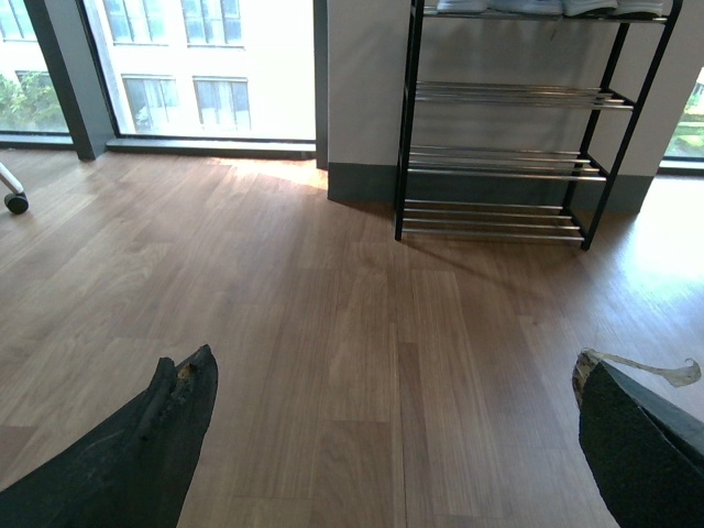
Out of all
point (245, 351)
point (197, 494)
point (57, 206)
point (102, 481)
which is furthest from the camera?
point (57, 206)

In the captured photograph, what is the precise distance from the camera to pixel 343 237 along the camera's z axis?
3.784 feet

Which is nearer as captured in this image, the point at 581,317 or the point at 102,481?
the point at 102,481

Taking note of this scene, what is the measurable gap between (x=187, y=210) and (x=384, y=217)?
0.559 meters

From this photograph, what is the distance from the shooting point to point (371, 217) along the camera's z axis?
1.246m

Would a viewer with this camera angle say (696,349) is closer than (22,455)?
No

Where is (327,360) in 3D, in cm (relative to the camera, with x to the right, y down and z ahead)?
(-4.4, 16.0, 78.5)

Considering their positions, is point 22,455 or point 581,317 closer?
point 22,455

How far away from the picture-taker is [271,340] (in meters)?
0.821

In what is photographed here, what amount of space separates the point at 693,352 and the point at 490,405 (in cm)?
43.0

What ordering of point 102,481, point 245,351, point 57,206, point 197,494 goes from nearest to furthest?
point 102,481, point 197,494, point 245,351, point 57,206

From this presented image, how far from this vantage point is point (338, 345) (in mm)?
814

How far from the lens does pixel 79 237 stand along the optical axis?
110.5cm

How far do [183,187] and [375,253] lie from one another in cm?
68.6

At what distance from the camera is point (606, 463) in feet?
0.284

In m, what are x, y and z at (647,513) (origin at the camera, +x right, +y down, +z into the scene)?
(0.052, 0.043, 0.077)

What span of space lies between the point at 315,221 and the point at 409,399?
2.099 ft

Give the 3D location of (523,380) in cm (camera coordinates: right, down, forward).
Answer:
(29.4, 18.8, 75.1)

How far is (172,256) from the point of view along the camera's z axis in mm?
1043

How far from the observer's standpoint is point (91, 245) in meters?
1.073

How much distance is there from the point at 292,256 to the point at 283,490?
1.884 ft

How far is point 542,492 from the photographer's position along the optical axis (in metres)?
0.591

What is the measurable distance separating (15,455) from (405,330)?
25.50 inches
